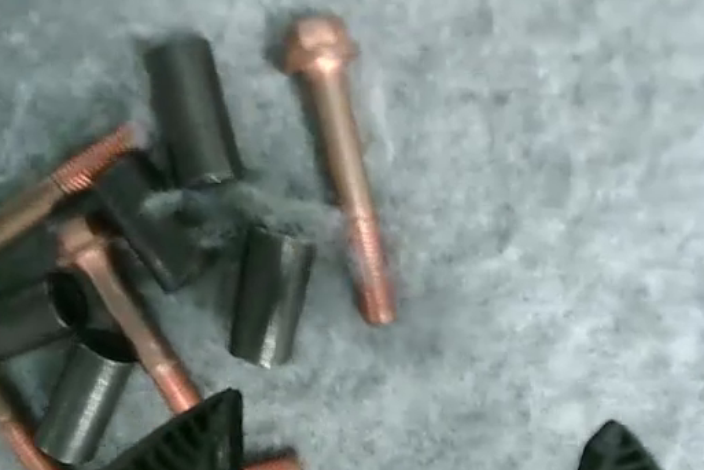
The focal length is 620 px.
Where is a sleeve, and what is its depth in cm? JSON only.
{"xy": [271, 293], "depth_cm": 15.3}
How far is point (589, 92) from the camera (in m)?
0.15
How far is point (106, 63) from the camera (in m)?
0.17
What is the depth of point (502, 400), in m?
0.16
